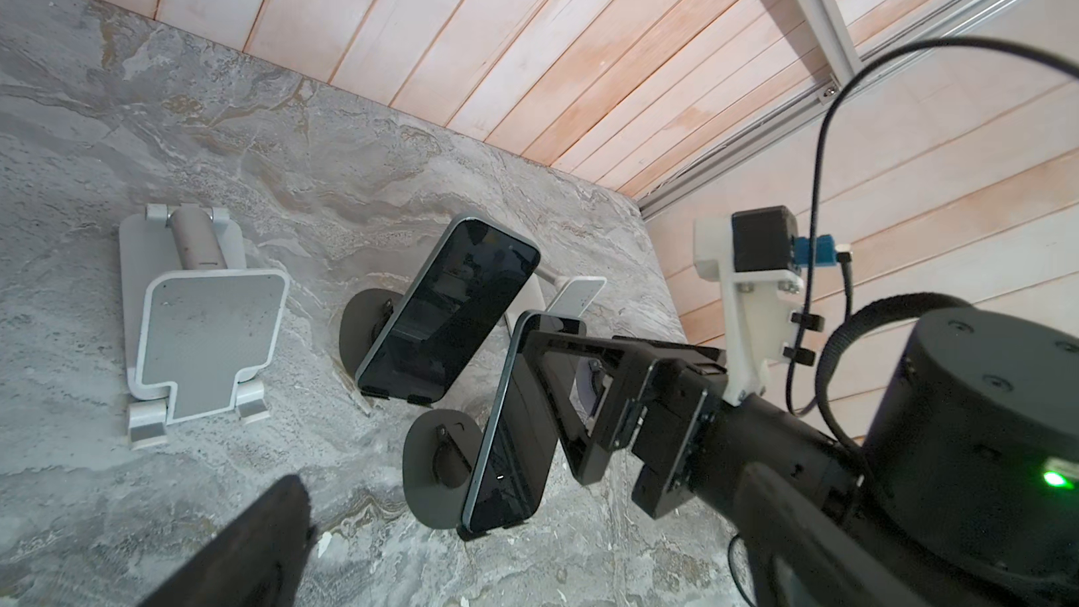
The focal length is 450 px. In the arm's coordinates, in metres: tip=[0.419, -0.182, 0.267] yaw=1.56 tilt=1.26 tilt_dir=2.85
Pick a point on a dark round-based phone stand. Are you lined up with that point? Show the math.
Dark round-based phone stand: pixel (369, 311)
Going straight down, the gripper lands at: (210, 583)
Offset right in the image ≈ 0.050 m
Offset up in the image ≈ 0.175 m
Image right, in the arm's axes = (cos(yaw), sin(yaw)) = (cos(1.56), sin(1.56)) = (0.011, 1.000)
Image up, in the arm's axes = (-sin(yaw), cos(yaw)) = (-1.000, 0.011)
Move = offset right × image right + offset up × image up = 0.050 × (0.011, 1.000) + 0.175 × (-1.000, 0.011) = (-0.174, 0.052) m
Goal = tip + move = (0.419, -0.182) + (-0.174, 0.052) = (0.245, -0.130) m
Distance to move = √((-0.174)² + 0.052²) = 0.182 m
Lined up (within 0.02 m)? 0.182 ≥ 0.02, so no
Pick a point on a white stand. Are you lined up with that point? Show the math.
White stand: pixel (201, 305)
Going straight down, the gripper lands at: (210, 583)
Offset right in the image ≈ -0.062 m
Offset up in the image ≈ 0.105 m
Image right, in the arm's axes = (cos(yaw), sin(yaw)) = (cos(1.56), sin(1.56)) = (0.011, 1.000)
Image up, in the arm's axes = (-sin(yaw), cos(yaw)) = (-1.000, 0.011)
Move = offset right × image right + offset up × image up = -0.062 × (0.011, 1.000) + 0.105 × (-1.000, 0.011) = (-0.106, -0.061) m
Goal = tip + move = (0.419, -0.182) + (-0.106, -0.061) = (0.313, -0.243) m
Distance to move = √((-0.106)² + (-0.061)²) = 0.122 m
Lined up (within 0.02 m)? 0.122 ≥ 0.02, so no
